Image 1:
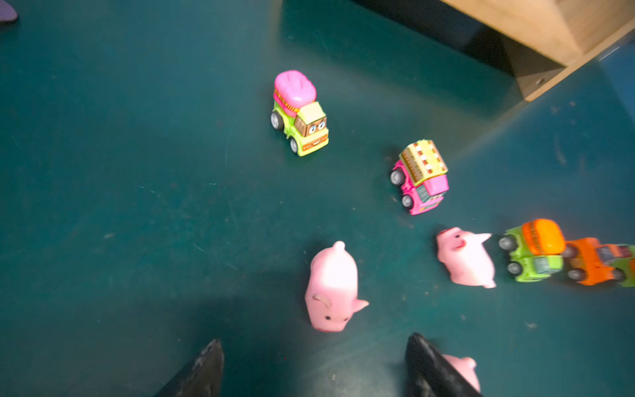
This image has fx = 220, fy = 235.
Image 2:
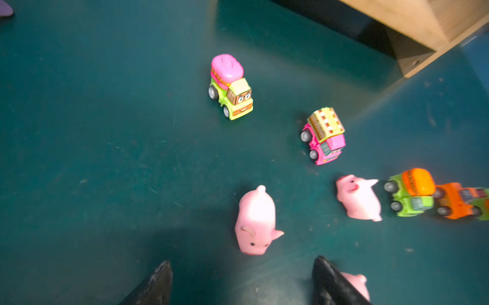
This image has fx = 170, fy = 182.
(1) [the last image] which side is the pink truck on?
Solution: right
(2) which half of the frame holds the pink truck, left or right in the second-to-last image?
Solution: right
